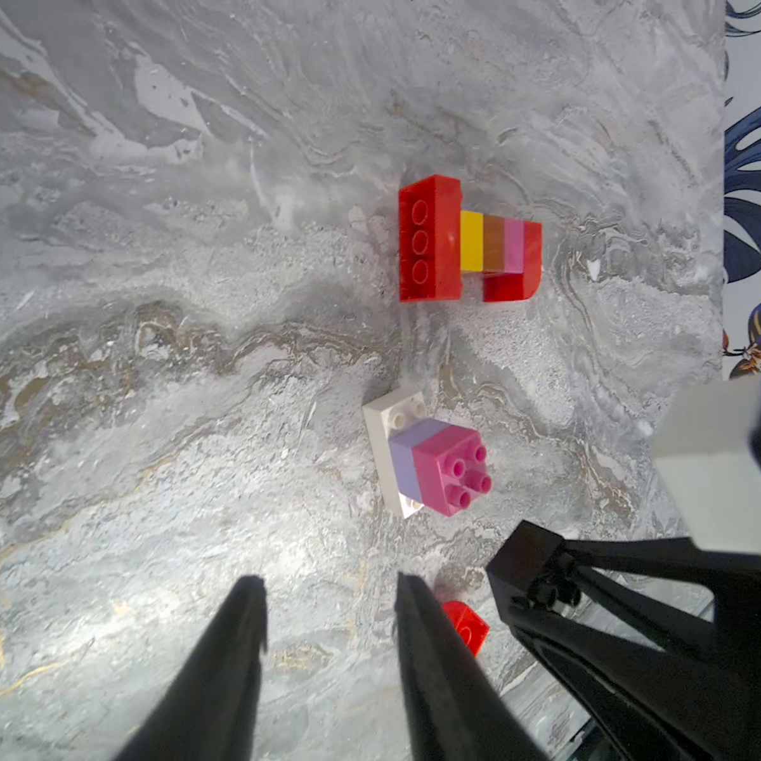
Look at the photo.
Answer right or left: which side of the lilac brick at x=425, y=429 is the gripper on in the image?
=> left
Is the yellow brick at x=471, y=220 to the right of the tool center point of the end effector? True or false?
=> True.
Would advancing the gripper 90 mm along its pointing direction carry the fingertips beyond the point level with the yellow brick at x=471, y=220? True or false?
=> False.
